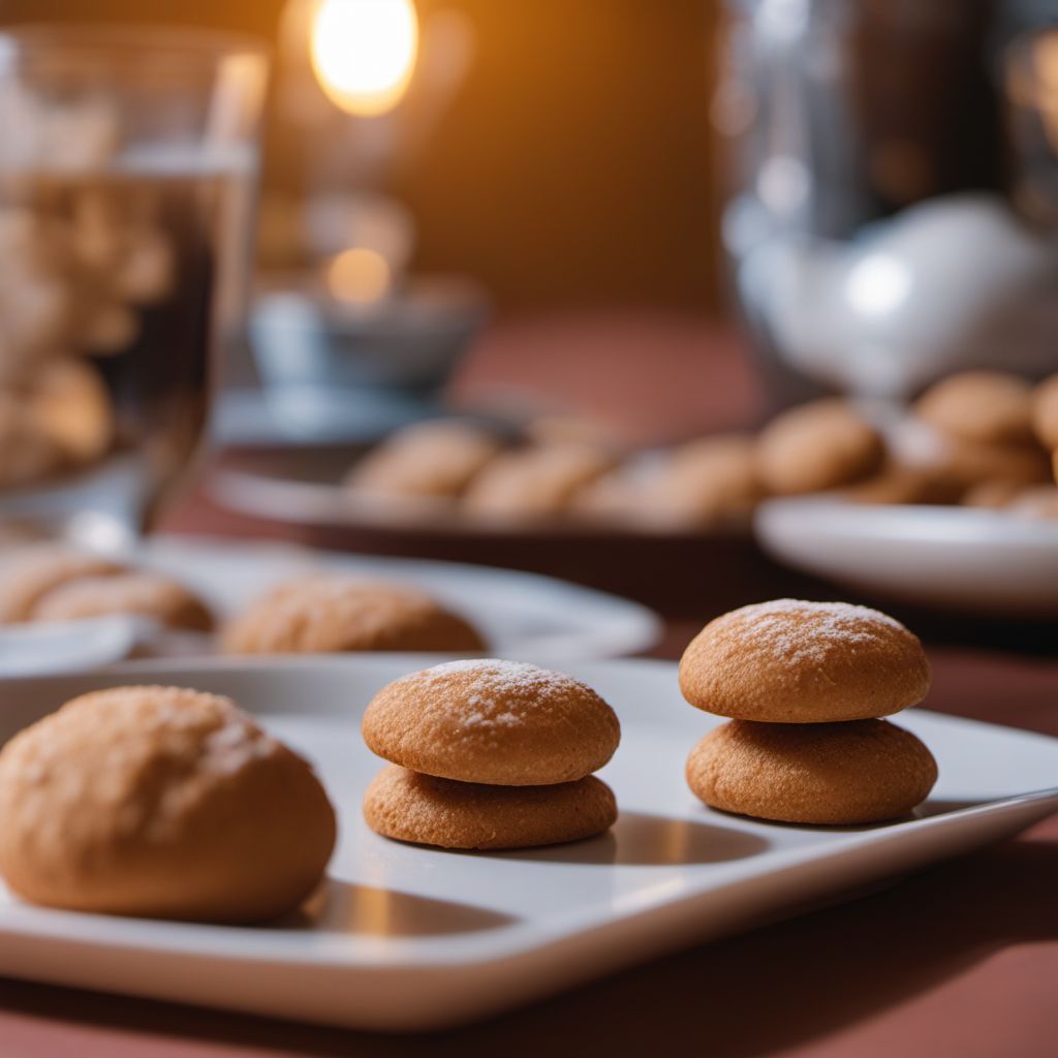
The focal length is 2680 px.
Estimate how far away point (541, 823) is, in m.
0.43
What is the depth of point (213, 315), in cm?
74.6
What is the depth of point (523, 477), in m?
0.83
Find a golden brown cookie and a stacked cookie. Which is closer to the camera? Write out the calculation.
Golden brown cookie: at (346, 621), depth ≈ 58.7 cm
Stacked cookie: at (808, 713), depth ≈ 44.0 cm
Comparison: 44.0 < 58.7
Closer to the camera: stacked cookie
